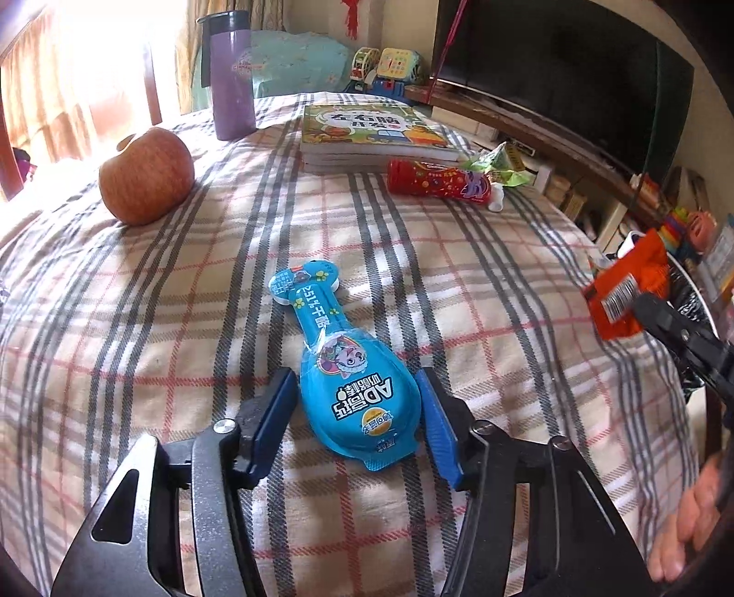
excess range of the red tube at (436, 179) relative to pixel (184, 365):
9.3 centimetres
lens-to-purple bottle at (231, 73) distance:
24.9 centimetres
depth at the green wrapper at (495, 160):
24.5 centimetres
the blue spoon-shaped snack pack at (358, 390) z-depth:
10.2 centimetres
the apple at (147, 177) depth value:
16.5 centimetres
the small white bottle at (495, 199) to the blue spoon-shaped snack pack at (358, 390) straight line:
21.2 centimetres
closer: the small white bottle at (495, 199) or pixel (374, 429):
pixel (374, 429)
